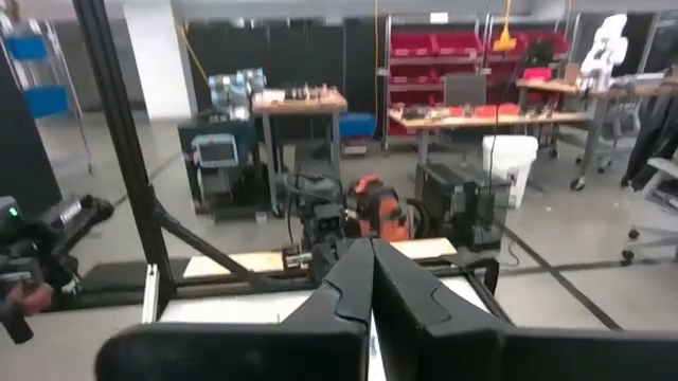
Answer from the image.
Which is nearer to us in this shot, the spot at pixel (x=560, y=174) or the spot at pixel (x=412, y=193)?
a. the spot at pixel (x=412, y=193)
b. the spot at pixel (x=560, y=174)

a

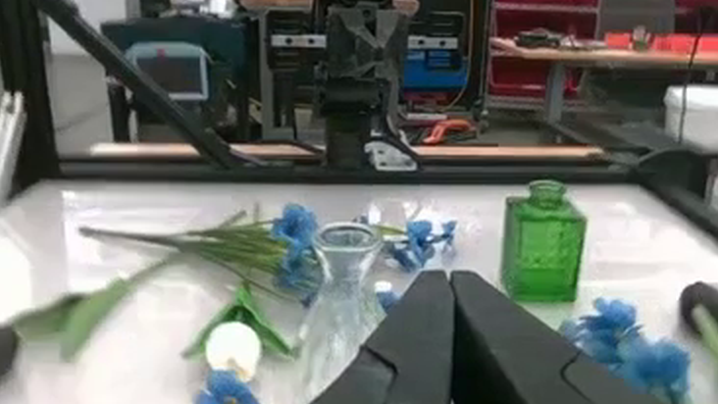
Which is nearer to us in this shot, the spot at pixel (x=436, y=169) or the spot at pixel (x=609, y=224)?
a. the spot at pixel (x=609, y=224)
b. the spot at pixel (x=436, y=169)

a

